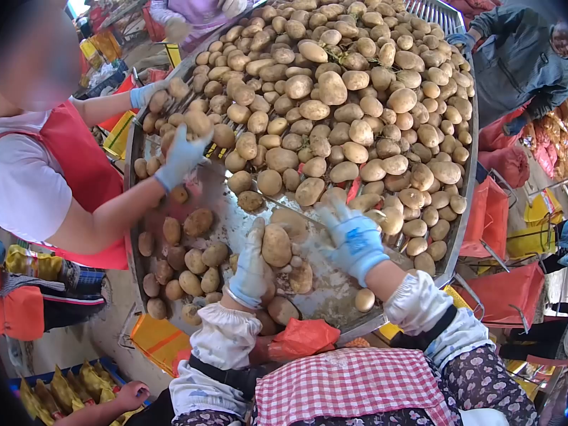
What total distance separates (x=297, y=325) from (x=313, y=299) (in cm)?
11.9

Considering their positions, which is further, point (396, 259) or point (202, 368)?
point (396, 259)

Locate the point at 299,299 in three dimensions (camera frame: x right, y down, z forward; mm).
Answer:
(33, 193, 459)

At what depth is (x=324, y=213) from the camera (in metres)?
0.369

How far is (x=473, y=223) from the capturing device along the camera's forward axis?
0.592 m

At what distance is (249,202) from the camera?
0.464m

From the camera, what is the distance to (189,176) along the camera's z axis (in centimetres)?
52.9

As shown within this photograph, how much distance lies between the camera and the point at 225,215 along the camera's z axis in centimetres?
50.5

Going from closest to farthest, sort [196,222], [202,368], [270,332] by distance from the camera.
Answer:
[202,368], [270,332], [196,222]

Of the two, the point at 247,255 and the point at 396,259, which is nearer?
the point at 247,255

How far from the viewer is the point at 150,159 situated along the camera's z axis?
49.9 centimetres

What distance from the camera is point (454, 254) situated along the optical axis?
0.388 meters

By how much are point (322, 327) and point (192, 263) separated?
0.987 feet

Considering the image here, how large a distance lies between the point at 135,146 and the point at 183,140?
11.25 inches

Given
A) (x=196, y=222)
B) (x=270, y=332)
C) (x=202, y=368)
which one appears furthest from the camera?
(x=196, y=222)

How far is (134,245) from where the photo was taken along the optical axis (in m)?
0.450

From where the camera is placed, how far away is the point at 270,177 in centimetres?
45.8

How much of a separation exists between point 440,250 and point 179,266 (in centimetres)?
61.8

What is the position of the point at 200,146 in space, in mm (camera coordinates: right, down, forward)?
(-178, -141, 422)

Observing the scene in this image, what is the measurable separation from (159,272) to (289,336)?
32.4 centimetres

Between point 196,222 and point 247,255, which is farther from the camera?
point 196,222

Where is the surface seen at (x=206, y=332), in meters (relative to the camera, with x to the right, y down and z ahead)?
(-0.122, 0.183, 0.285)

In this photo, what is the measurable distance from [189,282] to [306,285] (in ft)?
0.839
